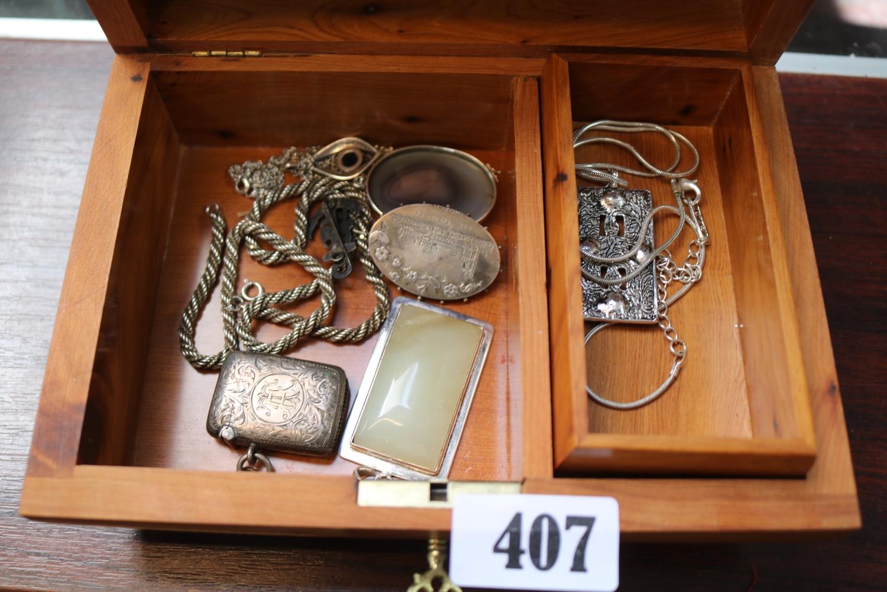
To fit around the silver snake chain necklace, the fingers should spread 4.6 cm.
The estimate for the length of the silver vesta case is 4.5 cm.
The silver vesta case lies at roughly 40.9 cm from the camera.
